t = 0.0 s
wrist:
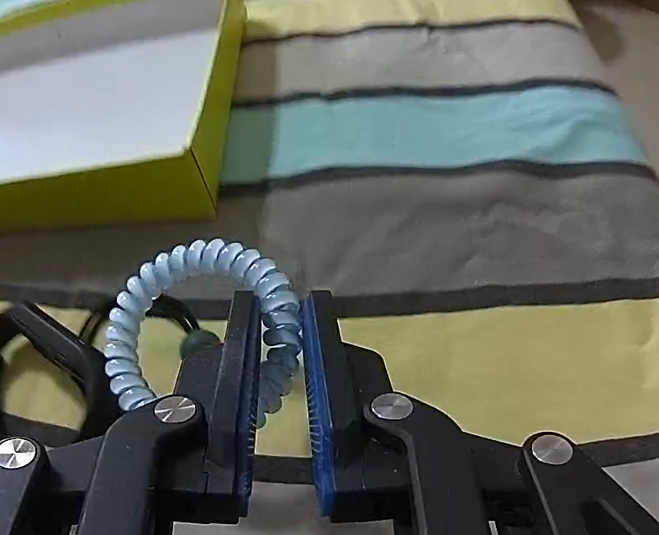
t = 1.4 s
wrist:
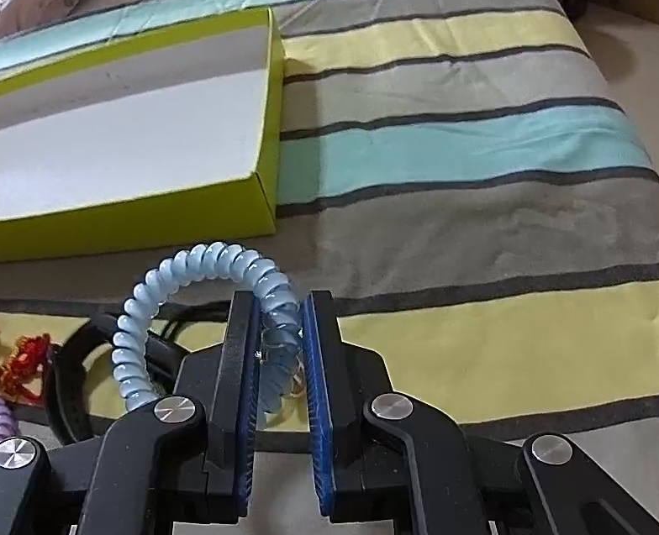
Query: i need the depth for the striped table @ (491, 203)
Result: Maybe 7.9 inches.
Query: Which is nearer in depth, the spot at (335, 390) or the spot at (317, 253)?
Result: Looks like the spot at (335, 390).
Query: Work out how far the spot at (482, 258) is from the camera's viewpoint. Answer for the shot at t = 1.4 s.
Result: Approximately 7.4 inches.
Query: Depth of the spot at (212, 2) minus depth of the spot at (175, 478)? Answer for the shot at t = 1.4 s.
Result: It's 11.8 inches deeper.
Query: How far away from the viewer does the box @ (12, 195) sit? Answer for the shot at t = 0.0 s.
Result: I'd estimate 6.6 inches.
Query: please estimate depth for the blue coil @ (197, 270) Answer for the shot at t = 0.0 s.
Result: Roughly 5.3 inches.
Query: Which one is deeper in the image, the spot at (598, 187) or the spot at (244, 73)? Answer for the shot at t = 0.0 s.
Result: It's the spot at (244, 73).
